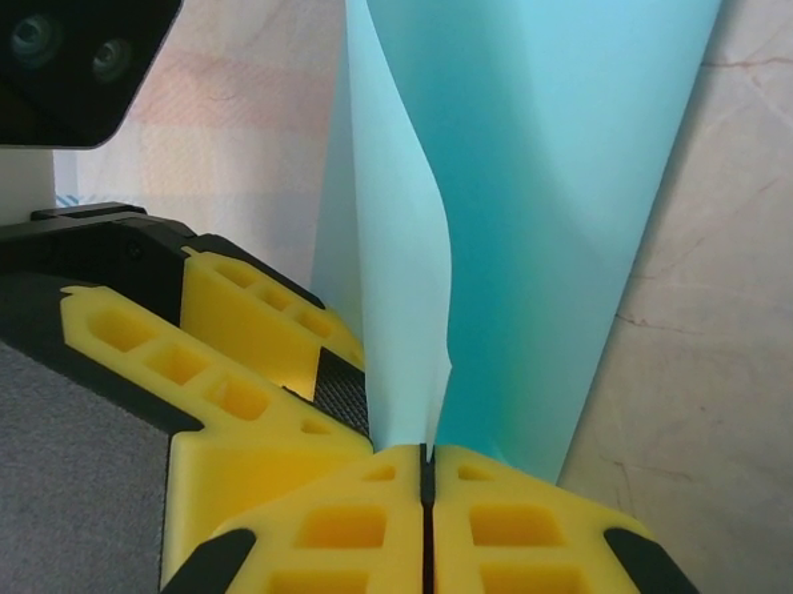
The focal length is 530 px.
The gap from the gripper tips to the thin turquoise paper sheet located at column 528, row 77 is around 0.071 metres.
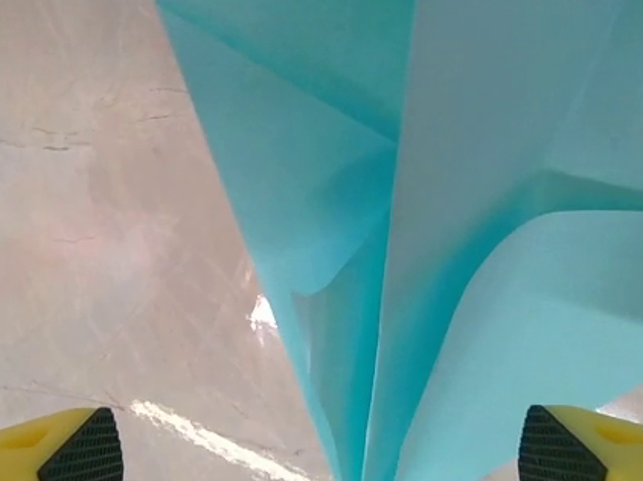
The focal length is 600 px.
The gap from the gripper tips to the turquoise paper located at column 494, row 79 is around 0.067 metres.
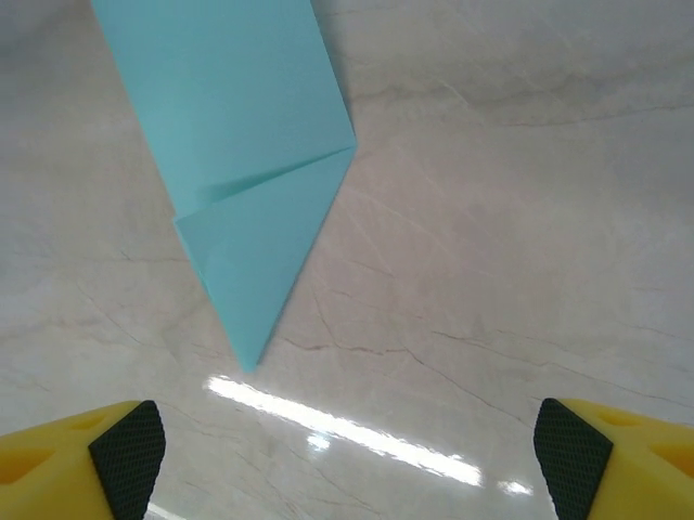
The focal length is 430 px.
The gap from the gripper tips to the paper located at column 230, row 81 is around 0.169 metres.
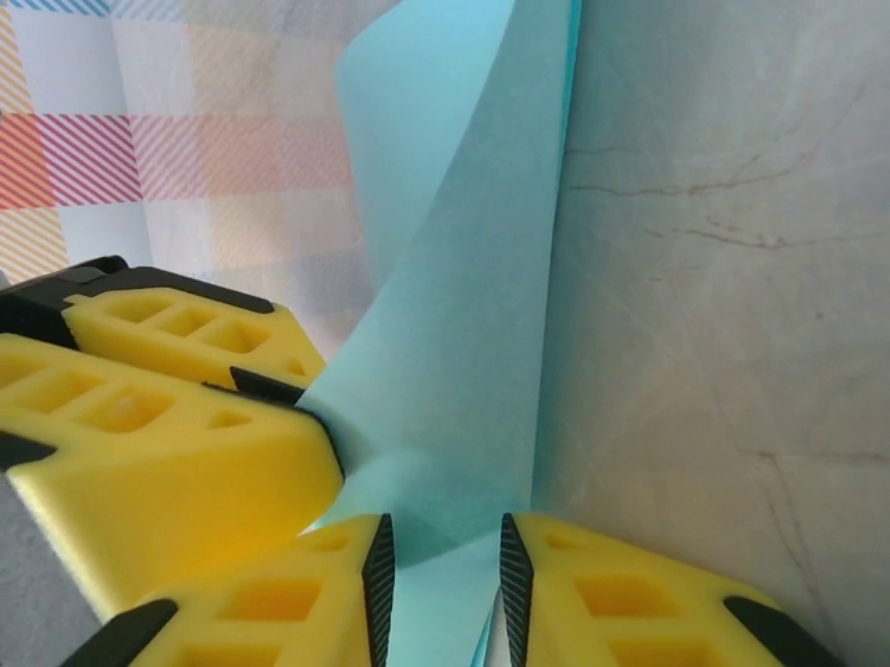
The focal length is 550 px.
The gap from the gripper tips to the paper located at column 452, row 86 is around 0.076 metres.
